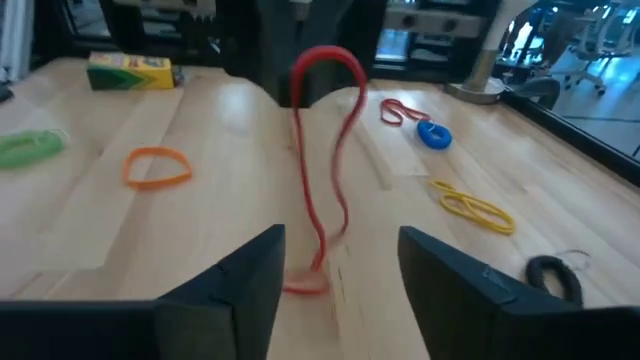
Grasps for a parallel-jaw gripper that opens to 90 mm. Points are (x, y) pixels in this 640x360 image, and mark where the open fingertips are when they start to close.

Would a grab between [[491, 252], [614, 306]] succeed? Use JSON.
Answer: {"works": true}

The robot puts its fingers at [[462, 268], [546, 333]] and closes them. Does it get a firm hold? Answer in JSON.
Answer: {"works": false, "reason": "misses"}

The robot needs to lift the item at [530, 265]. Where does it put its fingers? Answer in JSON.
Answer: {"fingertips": [[512, 253], [599, 311]]}

